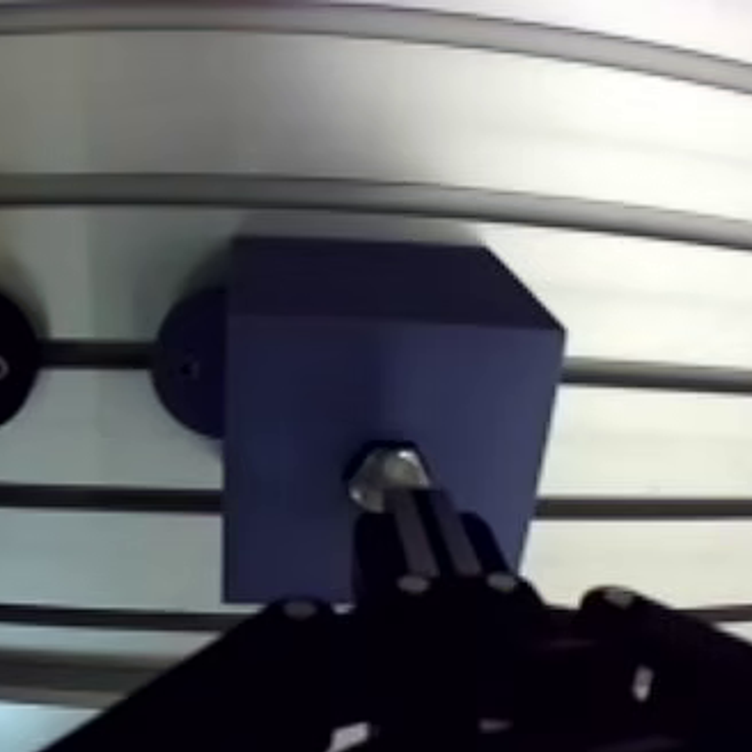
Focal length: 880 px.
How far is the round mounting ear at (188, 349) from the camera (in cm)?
25.8
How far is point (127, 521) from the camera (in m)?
0.29
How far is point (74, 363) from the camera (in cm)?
26.4
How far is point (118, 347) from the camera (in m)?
0.27
